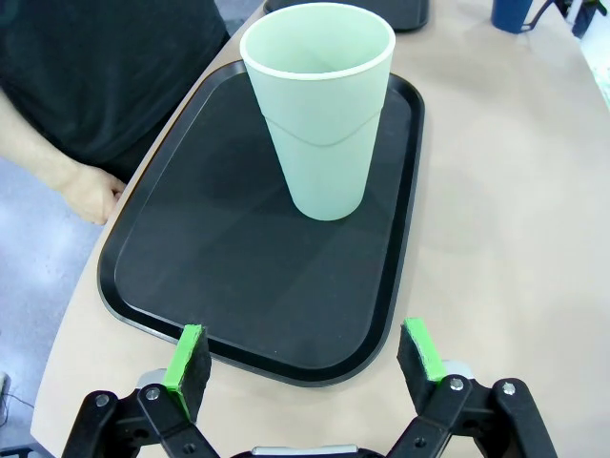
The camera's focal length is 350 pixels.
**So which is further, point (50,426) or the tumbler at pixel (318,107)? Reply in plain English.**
That would be point (50,426).

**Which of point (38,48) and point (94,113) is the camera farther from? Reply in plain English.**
Probably point (94,113).

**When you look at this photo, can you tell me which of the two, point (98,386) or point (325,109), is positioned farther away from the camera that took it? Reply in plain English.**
The farther one is point (98,386).

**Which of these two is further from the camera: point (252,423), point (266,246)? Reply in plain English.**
Point (266,246).

